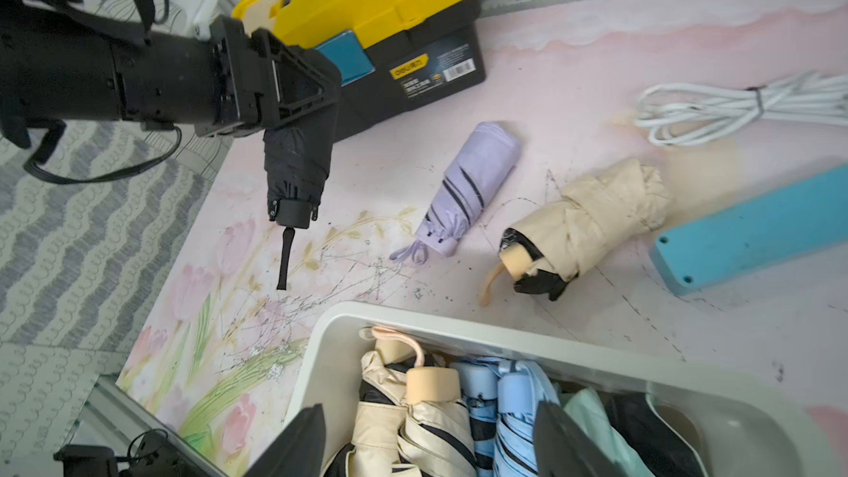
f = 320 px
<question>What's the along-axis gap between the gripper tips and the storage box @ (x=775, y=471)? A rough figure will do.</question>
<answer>0.03 m.</answer>
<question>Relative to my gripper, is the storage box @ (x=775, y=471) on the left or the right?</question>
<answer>Right.</answer>
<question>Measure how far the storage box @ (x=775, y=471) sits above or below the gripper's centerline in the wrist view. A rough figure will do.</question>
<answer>0.07 m down.</answer>
